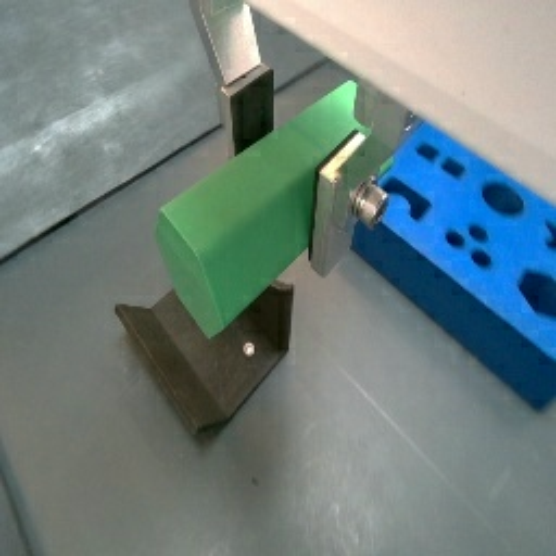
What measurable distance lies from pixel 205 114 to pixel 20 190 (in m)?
0.24

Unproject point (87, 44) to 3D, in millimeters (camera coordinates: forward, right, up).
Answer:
(415, -227, 217)

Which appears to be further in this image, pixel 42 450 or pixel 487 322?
pixel 487 322

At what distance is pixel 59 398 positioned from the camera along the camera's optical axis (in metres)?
0.30

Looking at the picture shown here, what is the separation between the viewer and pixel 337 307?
350mm

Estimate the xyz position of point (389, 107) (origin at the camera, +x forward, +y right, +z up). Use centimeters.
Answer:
(10.3, 3.6, 3.9)

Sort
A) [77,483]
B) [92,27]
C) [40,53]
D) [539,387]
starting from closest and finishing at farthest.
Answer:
1. [77,483]
2. [539,387]
3. [40,53]
4. [92,27]

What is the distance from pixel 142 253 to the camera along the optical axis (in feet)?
1.25

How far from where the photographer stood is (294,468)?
0.27m

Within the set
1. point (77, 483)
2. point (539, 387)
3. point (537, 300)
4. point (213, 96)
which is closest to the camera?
point (77, 483)

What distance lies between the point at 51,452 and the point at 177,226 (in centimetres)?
25.3

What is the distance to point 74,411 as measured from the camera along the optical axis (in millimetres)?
291

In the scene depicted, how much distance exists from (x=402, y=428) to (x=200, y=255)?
250mm

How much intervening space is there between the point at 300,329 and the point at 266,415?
75 mm

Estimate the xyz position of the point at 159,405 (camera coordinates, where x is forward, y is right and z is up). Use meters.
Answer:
(0.296, -0.098, -0.084)

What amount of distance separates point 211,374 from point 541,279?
31.3 cm

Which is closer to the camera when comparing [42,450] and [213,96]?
[42,450]

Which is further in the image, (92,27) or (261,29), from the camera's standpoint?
(261,29)

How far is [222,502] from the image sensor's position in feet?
0.85

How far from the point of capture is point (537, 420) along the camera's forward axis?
294mm

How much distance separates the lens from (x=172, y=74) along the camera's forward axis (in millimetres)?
465

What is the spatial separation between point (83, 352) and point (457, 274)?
35.2cm

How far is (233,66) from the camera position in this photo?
0.14m
